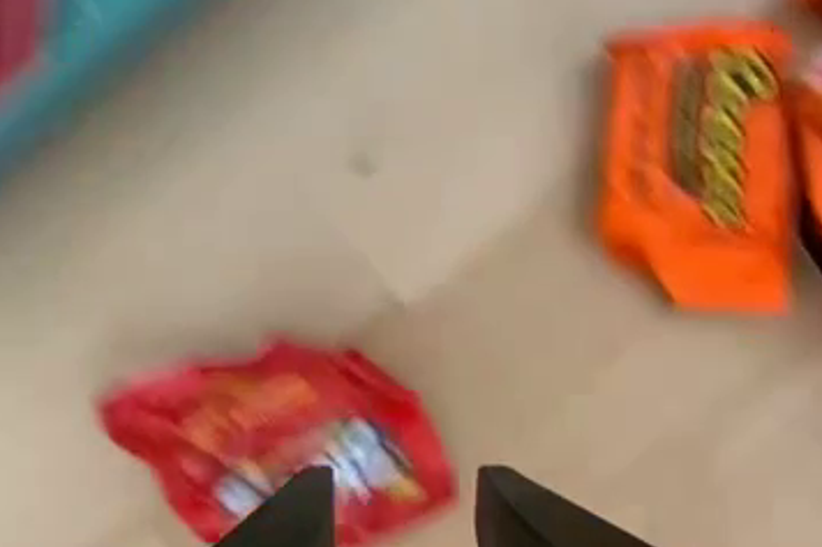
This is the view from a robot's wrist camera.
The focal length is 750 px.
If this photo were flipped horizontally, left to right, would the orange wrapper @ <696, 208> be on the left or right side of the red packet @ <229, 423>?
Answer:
left
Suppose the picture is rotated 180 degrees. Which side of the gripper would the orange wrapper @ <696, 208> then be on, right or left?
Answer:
left
